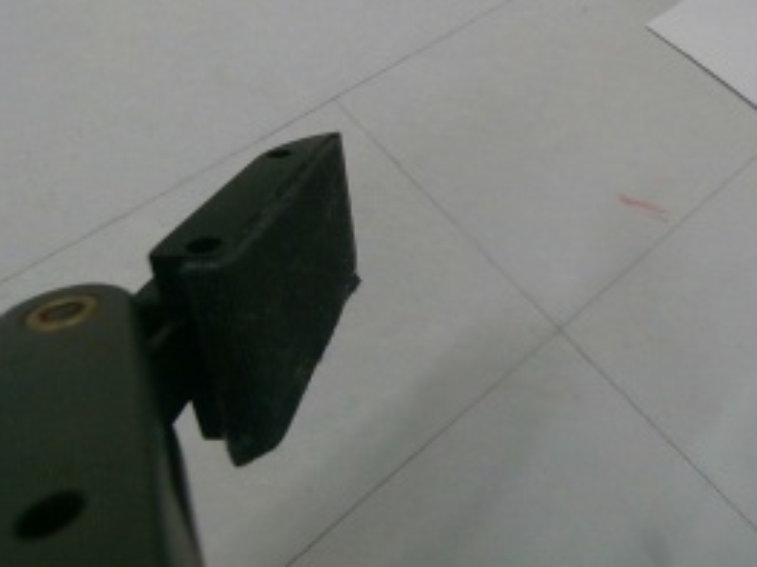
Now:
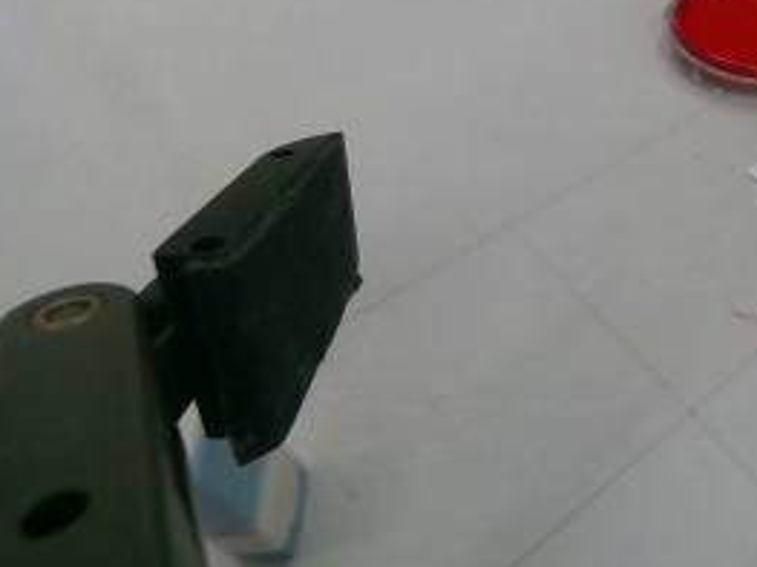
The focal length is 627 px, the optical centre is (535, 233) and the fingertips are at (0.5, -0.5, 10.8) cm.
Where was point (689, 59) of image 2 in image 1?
out of view
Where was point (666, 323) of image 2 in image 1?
[532, 216]
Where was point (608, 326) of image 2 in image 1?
[455, 224]
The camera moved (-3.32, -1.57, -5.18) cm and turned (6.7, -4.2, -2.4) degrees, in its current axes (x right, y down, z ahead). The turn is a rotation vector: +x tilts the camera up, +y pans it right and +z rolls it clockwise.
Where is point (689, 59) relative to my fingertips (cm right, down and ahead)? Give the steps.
Same point in image 1: out of view, so can't triangulate
Depth: about 28.1 cm
Right of the camera = (x - centre x) * depth / focal length = (689 - 535) * 28.1 / 627 = 6.9 cm
Down from the camera = (y - centre y) * depth / focal length = (59 - 233) * 28.1 / 627 = -7.8 cm
From the fingertips = (right, down, depth) - fingertips = (6.9, -7.8, 28.1) - (0.5, -0.5, 10.8) = (6.4, -7.3, 17.3) cm
Between the fingers? no
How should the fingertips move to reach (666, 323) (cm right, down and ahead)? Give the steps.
Same point in image 1: (532, 216)
Lens distortion: small
Without the rotation = (532, 216) rotated by (-6.7, 4.2, 2.4) degrees = (577, 290)
Disparity in x = 577 - 666 = -89 px
Pixels from centre = 577 - 535 = 42 px
Depth = (focal length * move right - pixels from centre * move ahead) / disparity = (627 * (-3.32) - 42 * (-5.18)) / (-89) = (-2081.64 - (-217.56)) / (-89) = -1864.08 / (-89) = 20.9 cm
Right of the camera = (x - centre x) * depth / focal length = (666 - 535) * 20.9 / 627 = 4.4 cm
Down from the camera = (y - centre y) * depth / focal length = (323 - 233) * 20.9 / 627 = 3.0 cm
From the fingertips = (right, down, depth) - fingertips = (4.4, 3.0, 20.9) - (0.5, -0.5, 10.8) = (3.9, 3.5, 10.1) cm
Between the fingers? no
